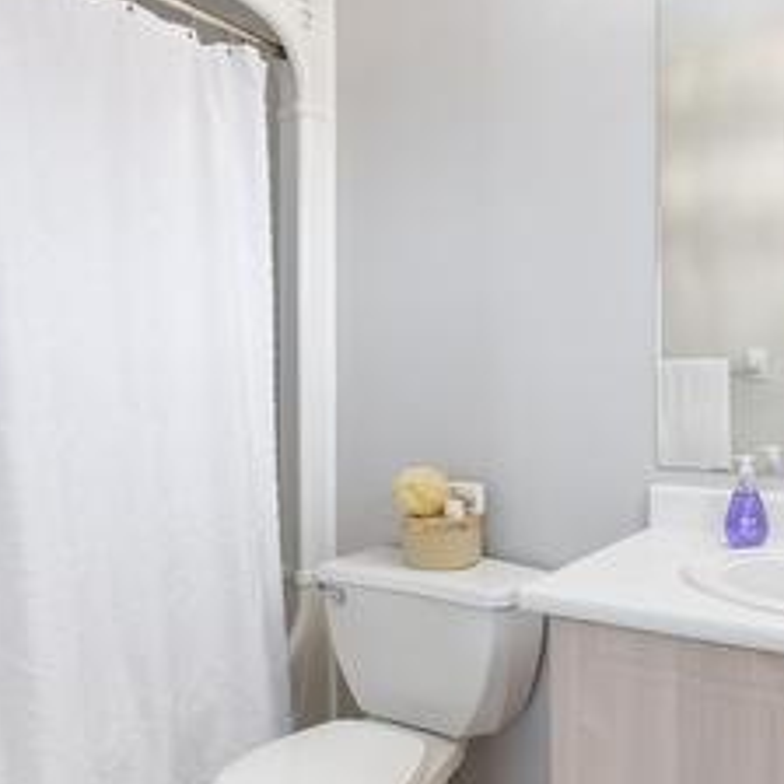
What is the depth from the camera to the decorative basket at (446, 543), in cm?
176.3
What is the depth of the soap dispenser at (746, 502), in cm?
152.7
